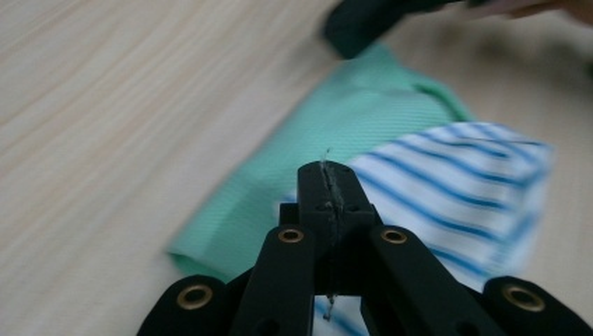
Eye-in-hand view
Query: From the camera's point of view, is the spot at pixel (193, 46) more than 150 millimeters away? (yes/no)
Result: Yes.
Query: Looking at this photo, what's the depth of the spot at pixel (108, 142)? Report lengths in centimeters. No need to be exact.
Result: ~16 centimeters.
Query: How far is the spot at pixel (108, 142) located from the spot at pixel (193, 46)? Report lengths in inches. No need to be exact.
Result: ~3 inches.
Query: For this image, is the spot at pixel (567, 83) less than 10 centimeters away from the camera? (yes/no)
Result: No.
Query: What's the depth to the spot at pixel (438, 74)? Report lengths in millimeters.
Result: ~209 millimeters.
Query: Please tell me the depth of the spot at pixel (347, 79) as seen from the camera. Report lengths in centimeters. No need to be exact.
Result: ~18 centimeters.
